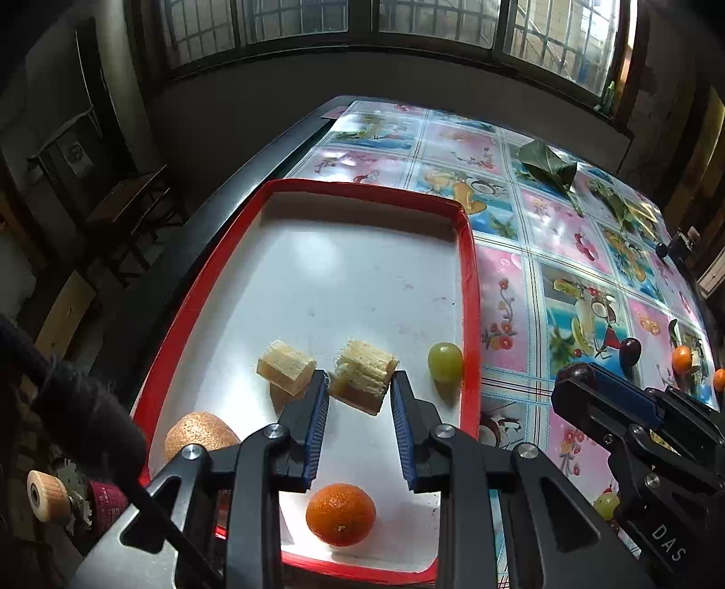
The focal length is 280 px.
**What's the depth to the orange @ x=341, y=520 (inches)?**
4.1

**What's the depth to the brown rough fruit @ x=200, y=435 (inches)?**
4.7

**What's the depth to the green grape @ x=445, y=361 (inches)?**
6.6

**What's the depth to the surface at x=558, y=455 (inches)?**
5.7

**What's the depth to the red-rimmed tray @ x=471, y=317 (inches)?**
7.1

